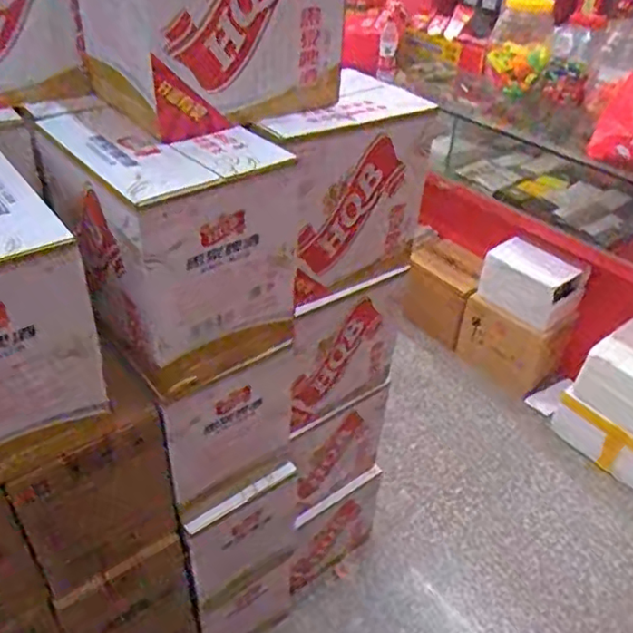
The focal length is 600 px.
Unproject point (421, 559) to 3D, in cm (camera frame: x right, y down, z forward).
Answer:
(28.6, 66.2, 163.9)

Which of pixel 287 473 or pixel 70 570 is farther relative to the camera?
pixel 287 473

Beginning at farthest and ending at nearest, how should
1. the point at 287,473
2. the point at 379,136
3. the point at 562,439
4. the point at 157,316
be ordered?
the point at 562,439 → the point at 287,473 → the point at 379,136 → the point at 157,316

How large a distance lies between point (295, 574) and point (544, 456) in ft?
3.21

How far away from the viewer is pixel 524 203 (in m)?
2.15

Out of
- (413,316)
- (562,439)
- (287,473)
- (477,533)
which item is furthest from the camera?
(413,316)

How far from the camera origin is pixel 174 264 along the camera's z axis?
720 millimetres

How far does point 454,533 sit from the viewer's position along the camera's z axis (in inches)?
66.57

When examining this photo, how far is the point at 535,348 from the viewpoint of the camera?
2078 mm

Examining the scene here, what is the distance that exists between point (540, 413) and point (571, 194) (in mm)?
758

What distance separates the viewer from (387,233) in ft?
3.49

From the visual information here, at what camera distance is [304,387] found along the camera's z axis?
113.2 cm

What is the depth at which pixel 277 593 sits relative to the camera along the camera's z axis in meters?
1.39

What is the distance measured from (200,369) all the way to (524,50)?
196.9 cm

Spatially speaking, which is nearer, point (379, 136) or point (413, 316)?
point (379, 136)

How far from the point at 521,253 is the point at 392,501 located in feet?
3.02

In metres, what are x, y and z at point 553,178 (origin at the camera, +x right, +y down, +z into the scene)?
(0.840, -0.490, 2.127)

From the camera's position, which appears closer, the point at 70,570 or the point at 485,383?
the point at 70,570

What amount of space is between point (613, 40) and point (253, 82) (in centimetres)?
167.7

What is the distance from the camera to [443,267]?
234.9 centimetres

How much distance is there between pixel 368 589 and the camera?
1.55m

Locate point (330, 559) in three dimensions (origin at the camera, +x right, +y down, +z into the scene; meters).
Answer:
(0.035, 0.606, 1.500)

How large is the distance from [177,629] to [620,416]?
147.6cm
